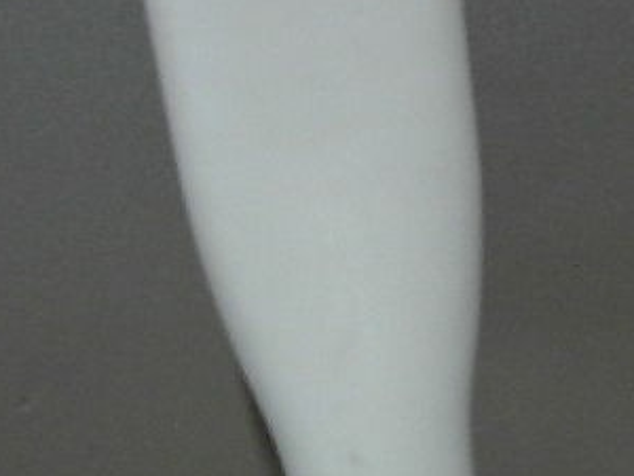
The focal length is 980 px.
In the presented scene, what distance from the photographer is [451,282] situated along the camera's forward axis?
14.6 cm

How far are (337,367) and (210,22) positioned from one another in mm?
54

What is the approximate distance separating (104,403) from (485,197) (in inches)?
3.19

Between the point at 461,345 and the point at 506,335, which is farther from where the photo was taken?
the point at 506,335

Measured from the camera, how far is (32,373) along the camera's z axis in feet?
0.611

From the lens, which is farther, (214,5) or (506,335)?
(506,335)

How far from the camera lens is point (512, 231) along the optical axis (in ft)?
0.599

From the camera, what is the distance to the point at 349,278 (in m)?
0.142

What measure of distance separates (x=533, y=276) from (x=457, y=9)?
0.055m

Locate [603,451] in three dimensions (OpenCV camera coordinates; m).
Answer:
(0.056, 0.041, 0.190)

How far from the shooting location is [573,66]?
17.7cm

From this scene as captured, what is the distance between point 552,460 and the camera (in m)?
0.190

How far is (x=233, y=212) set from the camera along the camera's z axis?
0.148 meters

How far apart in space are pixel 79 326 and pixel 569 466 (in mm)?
98

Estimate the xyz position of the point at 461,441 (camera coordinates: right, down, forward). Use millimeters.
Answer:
(22, 31, 149)

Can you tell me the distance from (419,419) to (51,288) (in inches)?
3.06

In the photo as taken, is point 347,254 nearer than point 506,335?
Yes

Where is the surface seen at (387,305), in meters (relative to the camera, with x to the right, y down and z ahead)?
(0.010, 0.010, 0.142)

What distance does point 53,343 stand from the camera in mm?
185

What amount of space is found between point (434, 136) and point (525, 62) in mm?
42

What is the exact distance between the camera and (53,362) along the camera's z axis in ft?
0.610
